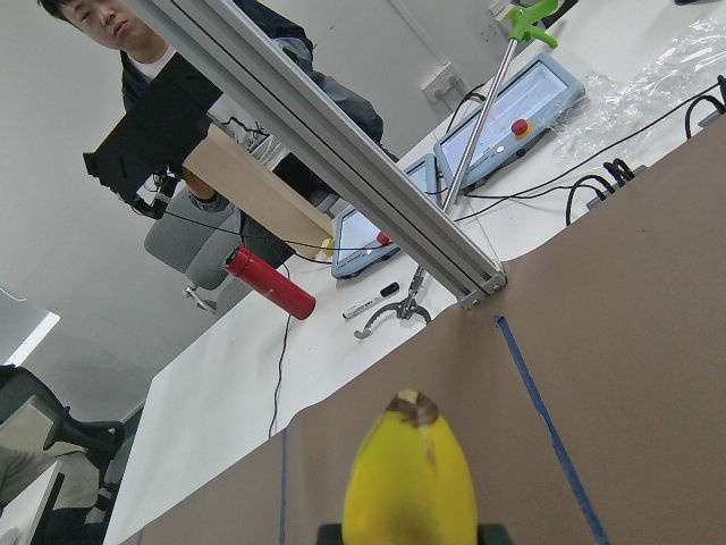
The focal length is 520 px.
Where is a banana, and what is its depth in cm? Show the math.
Pixel: (410, 494)
Edge pixels: (353, 467), (467, 467)
Apparent size = 467 - 353 = 114 px
True size ~ 3.2 cm
Depth = focal length * true size / apparent size = 520 * 3.2 / 114 = 14.6 cm
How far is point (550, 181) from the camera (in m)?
0.881
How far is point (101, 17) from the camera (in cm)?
135.5
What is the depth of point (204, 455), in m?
1.187
